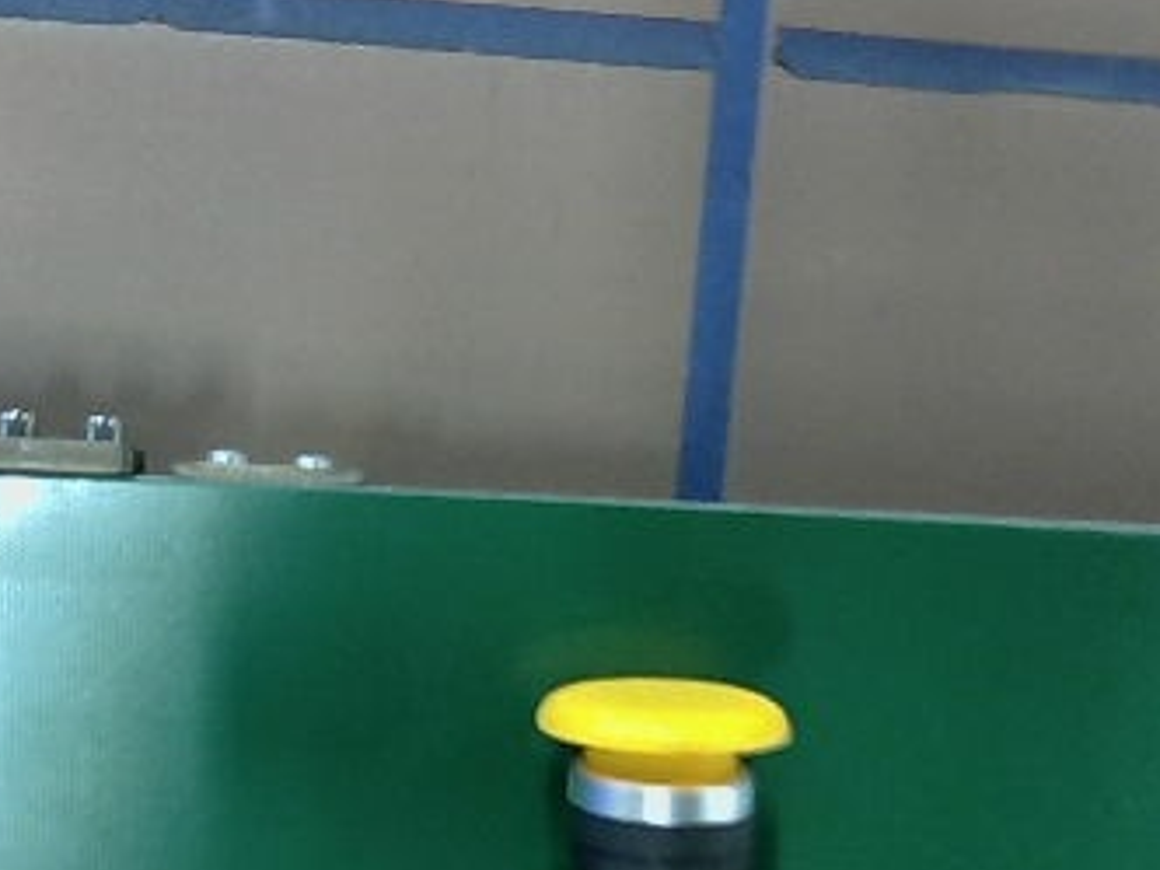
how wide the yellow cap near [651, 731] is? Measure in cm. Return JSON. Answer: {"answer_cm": 1.8}
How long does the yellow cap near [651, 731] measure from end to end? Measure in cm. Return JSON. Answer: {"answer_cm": 4.2}
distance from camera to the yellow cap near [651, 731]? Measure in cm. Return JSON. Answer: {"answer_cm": 26.9}
